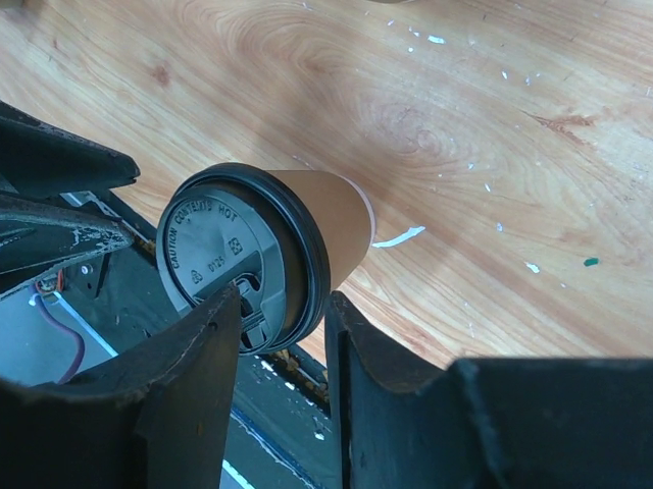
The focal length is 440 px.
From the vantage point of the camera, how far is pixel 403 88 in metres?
0.236

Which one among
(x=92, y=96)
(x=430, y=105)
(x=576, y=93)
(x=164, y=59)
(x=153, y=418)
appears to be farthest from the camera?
(x=92, y=96)

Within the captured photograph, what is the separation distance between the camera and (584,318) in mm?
224

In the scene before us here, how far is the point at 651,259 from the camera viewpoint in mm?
205

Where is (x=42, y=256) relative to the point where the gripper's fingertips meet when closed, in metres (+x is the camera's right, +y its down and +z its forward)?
(-0.101, -0.012, 0.022)

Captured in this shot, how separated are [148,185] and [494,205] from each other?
0.260 m

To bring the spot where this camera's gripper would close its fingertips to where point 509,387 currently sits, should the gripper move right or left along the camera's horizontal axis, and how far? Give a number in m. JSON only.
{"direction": "right", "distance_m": 0.030}

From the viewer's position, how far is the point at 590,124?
7.97 inches

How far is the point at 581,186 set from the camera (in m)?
0.210

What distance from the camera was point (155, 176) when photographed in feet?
1.116

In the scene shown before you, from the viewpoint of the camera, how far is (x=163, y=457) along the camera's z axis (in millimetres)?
66

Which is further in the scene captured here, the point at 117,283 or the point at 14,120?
the point at 117,283

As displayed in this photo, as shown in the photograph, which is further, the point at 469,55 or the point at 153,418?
the point at 469,55

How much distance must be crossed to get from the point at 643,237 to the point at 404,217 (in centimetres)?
11.0

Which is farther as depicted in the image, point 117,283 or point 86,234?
point 117,283

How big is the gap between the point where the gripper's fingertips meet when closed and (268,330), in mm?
37

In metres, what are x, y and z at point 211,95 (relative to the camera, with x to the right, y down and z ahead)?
(-0.079, -0.103, 0.295)

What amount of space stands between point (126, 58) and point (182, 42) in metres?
0.061

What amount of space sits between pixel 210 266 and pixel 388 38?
0.497 ft

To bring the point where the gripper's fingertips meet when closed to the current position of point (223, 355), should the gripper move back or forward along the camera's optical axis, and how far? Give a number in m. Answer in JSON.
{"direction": "back", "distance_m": 0.034}

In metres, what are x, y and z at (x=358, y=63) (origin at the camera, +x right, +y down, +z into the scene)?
(0.017, -0.101, 0.243)

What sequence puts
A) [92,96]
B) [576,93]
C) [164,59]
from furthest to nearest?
[92,96]
[164,59]
[576,93]

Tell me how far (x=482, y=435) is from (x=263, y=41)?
27.8cm

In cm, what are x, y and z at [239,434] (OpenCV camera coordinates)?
(-7.3, 15.9, 36.1)

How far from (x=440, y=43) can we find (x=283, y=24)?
9.5 centimetres

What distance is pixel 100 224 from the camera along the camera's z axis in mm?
167

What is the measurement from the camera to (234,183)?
179mm
